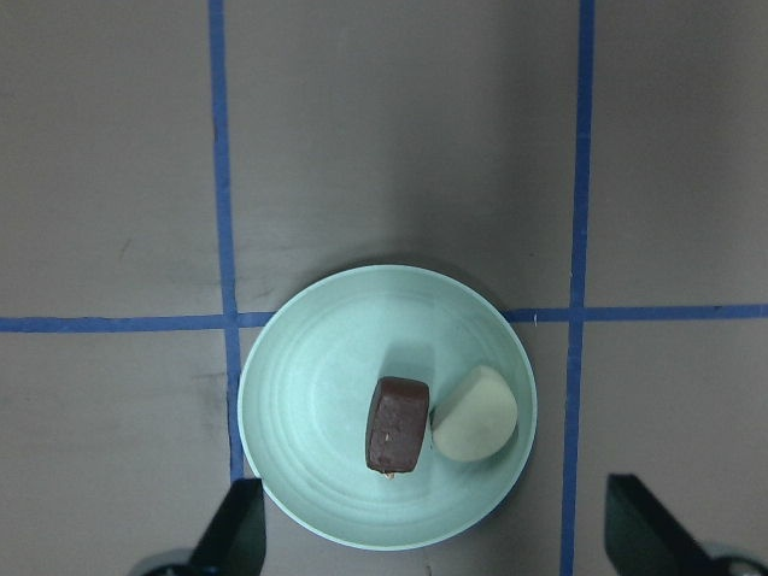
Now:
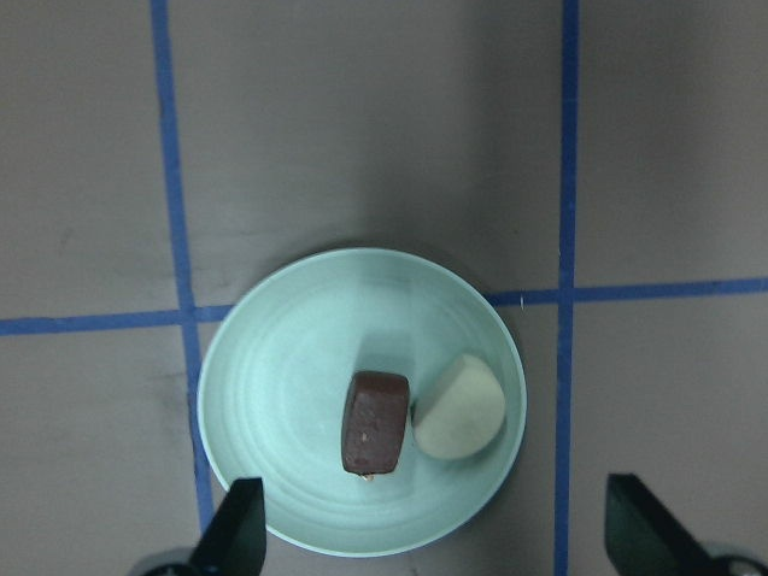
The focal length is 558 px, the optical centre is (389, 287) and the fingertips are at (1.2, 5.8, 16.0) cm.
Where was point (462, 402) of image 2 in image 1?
[477, 409]
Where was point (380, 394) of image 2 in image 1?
[403, 399]
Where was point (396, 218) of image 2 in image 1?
[422, 238]
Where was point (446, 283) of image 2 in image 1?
[466, 300]
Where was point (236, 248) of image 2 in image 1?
[277, 261]
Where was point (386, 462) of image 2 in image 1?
[406, 461]
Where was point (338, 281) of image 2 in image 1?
[367, 294]
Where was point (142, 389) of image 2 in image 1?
[187, 387]
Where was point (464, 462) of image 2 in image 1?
[479, 465]
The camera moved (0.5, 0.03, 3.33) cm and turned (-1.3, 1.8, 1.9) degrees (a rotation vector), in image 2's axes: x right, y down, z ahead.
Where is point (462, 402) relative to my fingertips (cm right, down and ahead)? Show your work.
In image 1: (477, 409)
Lens distortion: small
Without the rotation = (477, 409) rotated by (1.3, -1.8, -1.9) degrees = (462, 393)
Parallax in y = 393 − 402 = -9 px, too small to triangulate
Estimated depth ≈ 32.7 cm
Right of the camera = (x − centre x) × depth ÷ focal length = (462 − 389) × 32.7 ÷ 558 = 4.3 cm
Down from the camera = (y − centre y) × depth ÷ focal length = (402 − 287) × 32.7 ÷ 558 = 6.7 cm
From the fingertips = (right, down, depth) − fingertips = (4.3, 6.7, 32.7) − (1.2, 5.8, 16.0) = (3.1, 0.9, 16.7) cm
Would the fingertips close on that exact spot? no
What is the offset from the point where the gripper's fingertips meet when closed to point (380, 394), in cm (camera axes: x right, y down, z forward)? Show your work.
In image 1: (403, 399)
Lens distortion: small
Without the rotation = (403, 399) rotated by (1.3, -1.8, -1.9) degrees = (389, 386)
Parallax in x = 389 − 380 = 9 px, too small to triangulate
Estimated depth ≈ 31.6 cm
Right of the camera = (x − centre x) × depth ÷ focal length = (380 − 389) × 31.6 ÷ 558 = -0.5 cm
Down from the camera = (y − centre y) × depth ÷ focal length = (394 − 287) × 31.6 ÷ 558 = 6.1 cm
From the fingertips = (right, down, depth) − fingertips = (-0.5, 6.1, 31.6) − (1.2, 5.8, 16.0) = (-1.7, 0.3, 15.6) cm
Would the fingertips close on that exact spot? no
